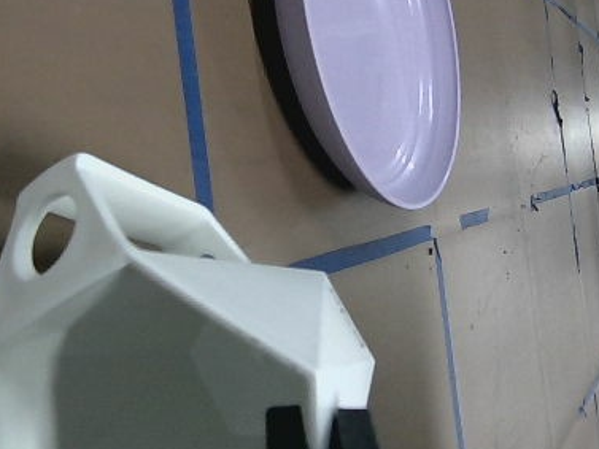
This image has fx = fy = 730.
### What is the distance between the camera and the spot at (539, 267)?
0.726 m

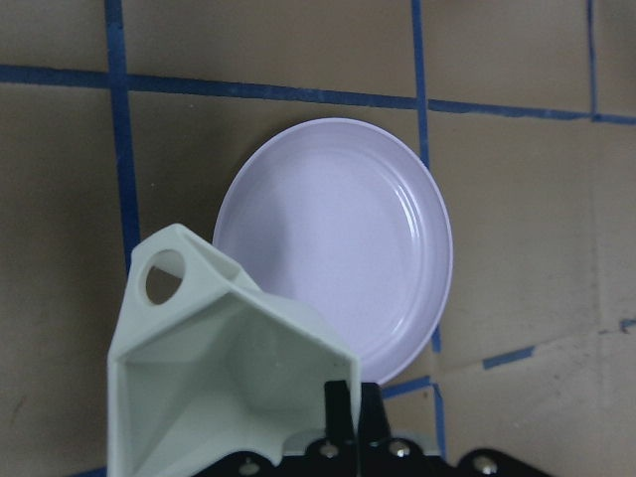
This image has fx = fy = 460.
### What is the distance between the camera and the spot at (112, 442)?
0.160 m

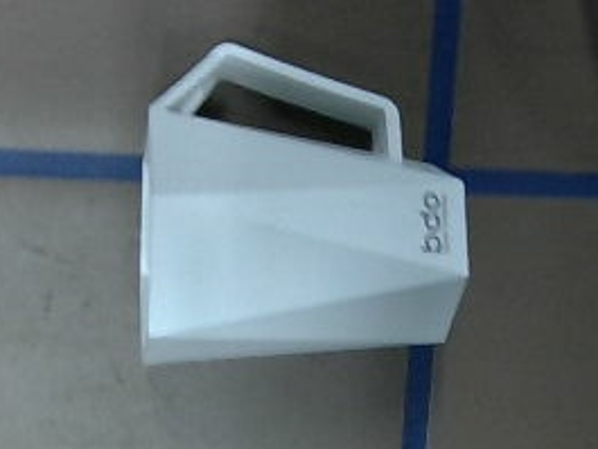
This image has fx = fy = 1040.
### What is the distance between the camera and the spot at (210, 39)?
0.388 m

